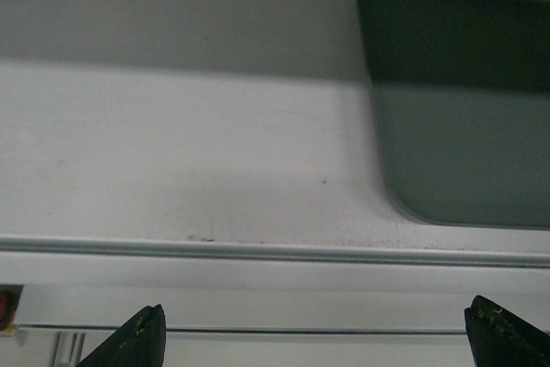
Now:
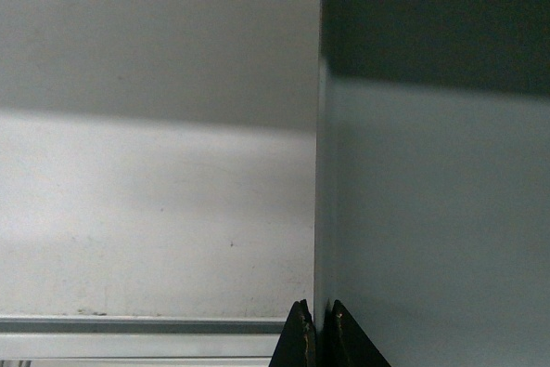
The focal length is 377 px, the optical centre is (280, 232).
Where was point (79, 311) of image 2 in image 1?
[188, 237]
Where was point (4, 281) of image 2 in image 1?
[120, 210]
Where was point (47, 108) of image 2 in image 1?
[144, 64]
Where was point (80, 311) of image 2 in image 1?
[189, 237]
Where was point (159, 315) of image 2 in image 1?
[261, 242]
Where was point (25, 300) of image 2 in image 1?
[140, 227]
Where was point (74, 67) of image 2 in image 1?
[165, 29]
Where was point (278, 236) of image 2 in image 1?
[366, 175]
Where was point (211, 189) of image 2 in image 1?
[300, 133]
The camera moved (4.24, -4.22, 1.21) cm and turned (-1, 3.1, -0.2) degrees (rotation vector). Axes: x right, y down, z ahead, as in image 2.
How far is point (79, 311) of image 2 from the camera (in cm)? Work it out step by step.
In image 1: (188, 237)
Lens distortion: small
With the camera's turn undone = (188, 237) rotated by (1, -3.1, 0.2) degrees = (166, 230)
Shift in x = 166 - 79 = 87 px
Pixels from centre = 166 - 280 = -114 px
Depth = (focal length * move right - pixels from centre * move ahead) / shift = (377 * 4.24 - (-114) * 1.21) / 87 = (1598.48 - (-137.94)) / 87 = 1736.42 / 87 = 20.0 cm
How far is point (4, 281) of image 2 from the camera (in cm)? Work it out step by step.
In image 1: (120, 210)
Lens distortion: small
With the camera's turn undone = (120, 210) rotated by (1, -3.1, 0.2) degrees = (95, 202)
Shift in x = 95 - 4 = 91 px
Pixels from centre = 95 - 280 = -185 px
Depth = (focal length * move right - pixels from centre * move ahead) / shift = (377 * 4.24 - (-185) * 1.21) / 91 = (1598.48 - (-223.85)) / 91 = 1822.33 / 91 = 20.0 cm
